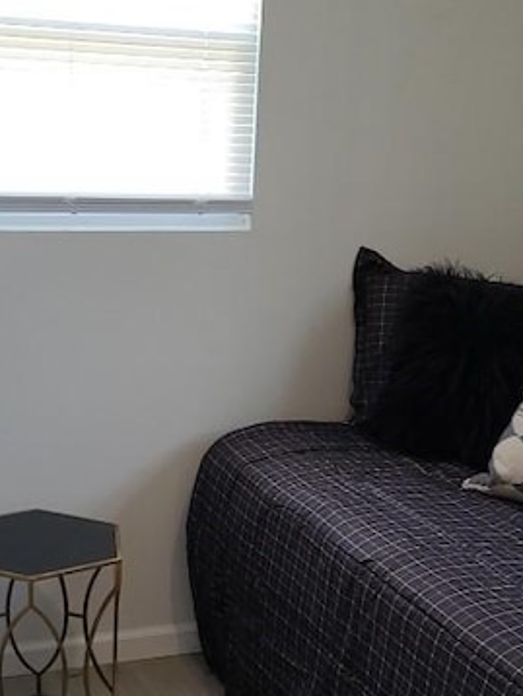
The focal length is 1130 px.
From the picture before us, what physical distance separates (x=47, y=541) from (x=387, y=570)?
2.42ft

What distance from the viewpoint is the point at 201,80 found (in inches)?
105

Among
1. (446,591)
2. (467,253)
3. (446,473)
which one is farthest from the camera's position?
(467,253)

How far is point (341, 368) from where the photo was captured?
114 inches

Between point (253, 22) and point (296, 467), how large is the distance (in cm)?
101

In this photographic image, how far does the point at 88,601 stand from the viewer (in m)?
2.51

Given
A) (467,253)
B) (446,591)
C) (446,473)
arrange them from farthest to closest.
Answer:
(467,253), (446,473), (446,591)

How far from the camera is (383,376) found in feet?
8.99

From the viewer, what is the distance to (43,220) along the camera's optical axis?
257 centimetres

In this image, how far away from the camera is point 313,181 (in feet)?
9.16

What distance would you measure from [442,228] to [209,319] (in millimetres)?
665

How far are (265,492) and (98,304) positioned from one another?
0.59 m

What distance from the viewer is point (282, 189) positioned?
2762mm

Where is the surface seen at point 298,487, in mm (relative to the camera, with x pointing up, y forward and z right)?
(-295, 2383, 78)

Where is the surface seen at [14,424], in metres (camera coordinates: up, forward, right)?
(-0.18, 2.57, -0.57)

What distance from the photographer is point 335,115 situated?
2.78 meters

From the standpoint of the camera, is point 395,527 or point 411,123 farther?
point 411,123

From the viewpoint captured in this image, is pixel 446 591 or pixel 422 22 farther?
pixel 422 22

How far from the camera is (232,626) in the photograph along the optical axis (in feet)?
8.26

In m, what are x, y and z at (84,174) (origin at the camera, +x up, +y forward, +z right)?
(0.38, 2.60, -0.40)

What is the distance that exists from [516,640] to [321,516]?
0.61 metres

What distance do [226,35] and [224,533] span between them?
1120mm

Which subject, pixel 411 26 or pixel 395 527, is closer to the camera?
pixel 395 527
